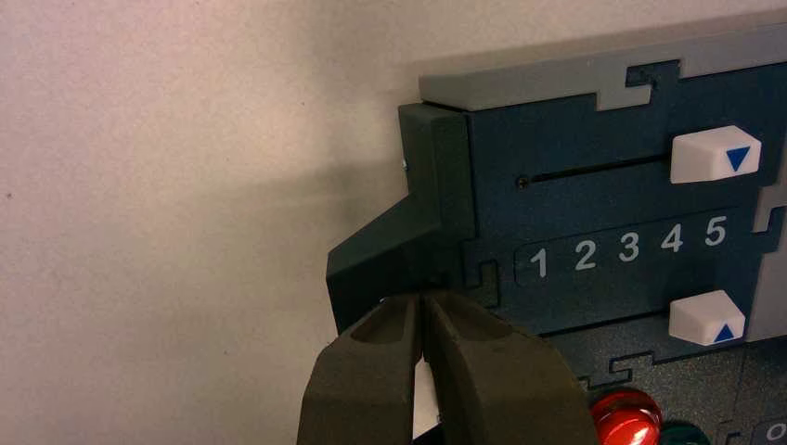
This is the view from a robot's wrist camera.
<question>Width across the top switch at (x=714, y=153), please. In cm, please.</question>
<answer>1.3 cm, roughly.</answer>
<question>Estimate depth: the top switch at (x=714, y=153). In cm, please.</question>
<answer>The top switch at (x=714, y=153) sits about 10.0 cm away.</answer>
